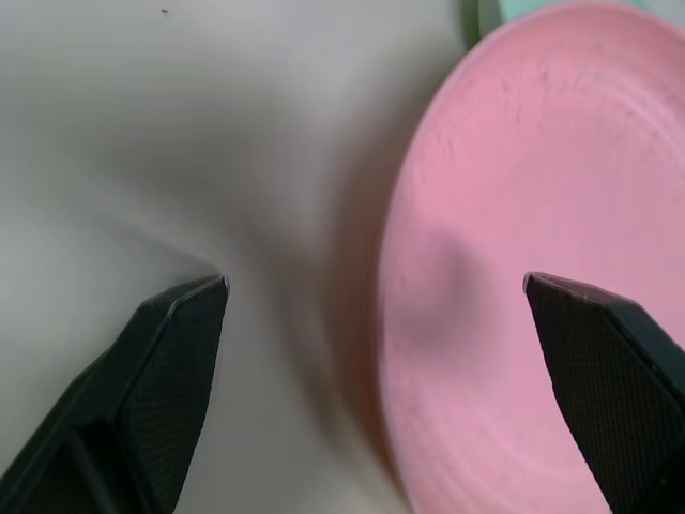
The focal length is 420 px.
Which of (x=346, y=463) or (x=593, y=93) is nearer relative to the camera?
(x=346, y=463)

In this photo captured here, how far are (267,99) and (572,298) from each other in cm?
9.3

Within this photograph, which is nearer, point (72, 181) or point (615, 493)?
point (615, 493)

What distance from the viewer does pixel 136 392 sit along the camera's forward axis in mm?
60

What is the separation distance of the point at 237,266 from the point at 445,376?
0.069m

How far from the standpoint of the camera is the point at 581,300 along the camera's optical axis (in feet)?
0.260

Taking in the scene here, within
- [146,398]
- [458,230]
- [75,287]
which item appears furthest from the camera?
[458,230]

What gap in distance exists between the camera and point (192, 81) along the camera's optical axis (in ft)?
0.364

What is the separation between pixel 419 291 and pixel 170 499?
8.1 centimetres

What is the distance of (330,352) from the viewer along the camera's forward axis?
114 mm

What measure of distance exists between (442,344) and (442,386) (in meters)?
0.012

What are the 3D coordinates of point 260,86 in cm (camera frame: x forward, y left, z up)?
(12.1, 2.2, 4.8)

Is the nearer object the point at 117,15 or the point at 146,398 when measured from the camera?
the point at 146,398

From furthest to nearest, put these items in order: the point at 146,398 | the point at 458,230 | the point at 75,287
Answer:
the point at 458,230 > the point at 75,287 > the point at 146,398

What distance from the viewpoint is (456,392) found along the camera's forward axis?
0.416 ft

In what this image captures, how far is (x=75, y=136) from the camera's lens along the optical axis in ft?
0.312

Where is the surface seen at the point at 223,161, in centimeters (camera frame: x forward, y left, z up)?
(11.1, 3.0, 2.5)

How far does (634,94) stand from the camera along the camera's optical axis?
0.166 meters

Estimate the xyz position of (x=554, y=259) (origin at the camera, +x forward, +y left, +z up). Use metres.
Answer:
(0.148, -0.076, -0.002)

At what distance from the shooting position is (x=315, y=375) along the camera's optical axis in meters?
0.111

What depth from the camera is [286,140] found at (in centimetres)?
12.1

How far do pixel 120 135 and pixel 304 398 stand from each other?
79 mm

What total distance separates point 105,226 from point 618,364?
0.104 meters
